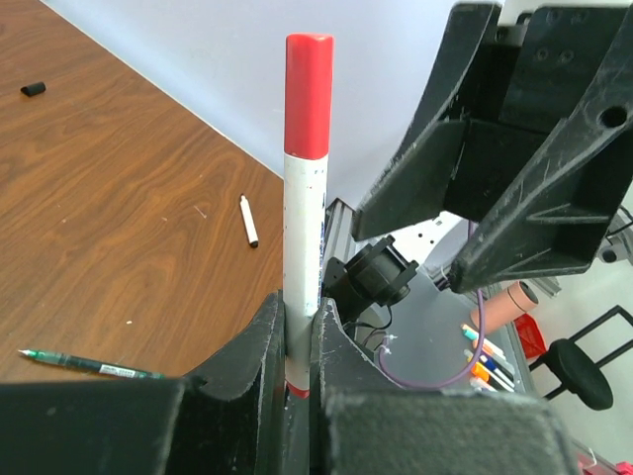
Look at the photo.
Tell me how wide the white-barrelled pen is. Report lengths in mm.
Around 12 millimeters
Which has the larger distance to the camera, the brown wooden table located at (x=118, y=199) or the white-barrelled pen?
The brown wooden table
